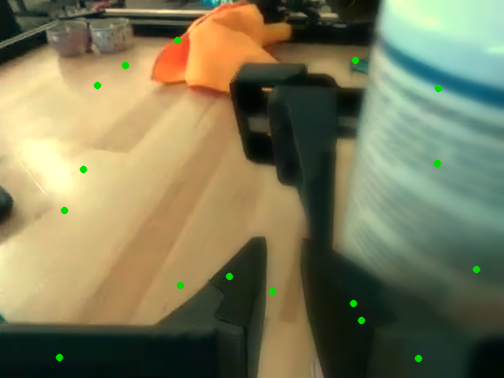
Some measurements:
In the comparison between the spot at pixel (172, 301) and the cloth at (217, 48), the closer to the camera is the spot at pixel (172, 301).
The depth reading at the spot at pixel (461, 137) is 6.9 cm.
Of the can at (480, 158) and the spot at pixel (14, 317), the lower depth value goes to the can at (480, 158).
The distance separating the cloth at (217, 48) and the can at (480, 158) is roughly 38.4 cm.
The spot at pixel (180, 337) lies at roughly 3.5 cm from the camera.
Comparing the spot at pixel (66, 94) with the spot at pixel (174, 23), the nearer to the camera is the spot at pixel (66, 94).
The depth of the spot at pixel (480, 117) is 6.5 cm.
